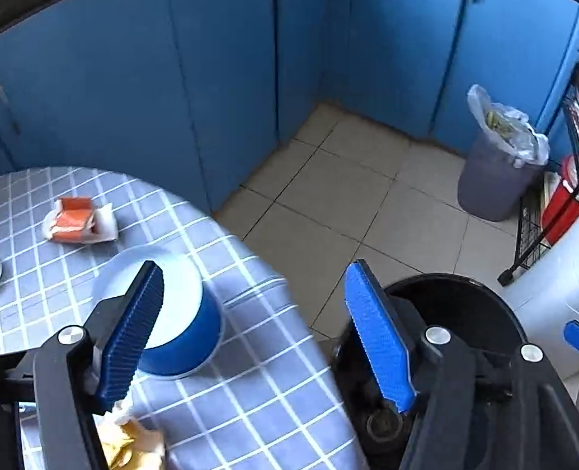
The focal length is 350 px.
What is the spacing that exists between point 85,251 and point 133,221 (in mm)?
50

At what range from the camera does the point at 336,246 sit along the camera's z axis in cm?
97.4

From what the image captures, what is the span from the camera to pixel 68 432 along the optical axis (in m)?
0.045

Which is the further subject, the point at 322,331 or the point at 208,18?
the point at 322,331

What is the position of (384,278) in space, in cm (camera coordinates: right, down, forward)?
(26.0, 12.3, 91.9)

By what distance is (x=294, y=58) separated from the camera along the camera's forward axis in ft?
3.119

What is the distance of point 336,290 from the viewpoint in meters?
0.896

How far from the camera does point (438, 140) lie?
1178 millimetres

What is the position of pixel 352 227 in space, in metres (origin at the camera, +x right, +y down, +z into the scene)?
(0.187, -0.021, 1.012)

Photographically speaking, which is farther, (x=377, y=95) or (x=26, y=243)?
(x=377, y=95)

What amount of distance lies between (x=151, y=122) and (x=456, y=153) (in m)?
1.113

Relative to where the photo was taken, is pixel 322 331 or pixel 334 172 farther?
pixel 334 172

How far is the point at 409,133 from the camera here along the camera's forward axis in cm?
121.5

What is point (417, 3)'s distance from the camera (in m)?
0.825

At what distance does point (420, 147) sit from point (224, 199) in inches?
30.18

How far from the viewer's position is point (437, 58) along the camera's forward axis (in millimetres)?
933

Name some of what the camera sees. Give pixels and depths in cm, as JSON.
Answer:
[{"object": "blue cupboards", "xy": [121, 77], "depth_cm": 47.3}, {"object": "grey-blue checked tablecloth", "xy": [254, 412], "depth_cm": 19.6}, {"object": "orange packet", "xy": [78, 223], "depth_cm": 23.3}, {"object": "blue tub", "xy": [193, 329], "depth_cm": 18.4}, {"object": "crumpled yellow paper", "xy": [137, 455], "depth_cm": 16.7}, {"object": "grey bin", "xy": [498, 175], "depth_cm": 87.9}]

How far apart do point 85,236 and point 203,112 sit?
1.813ft
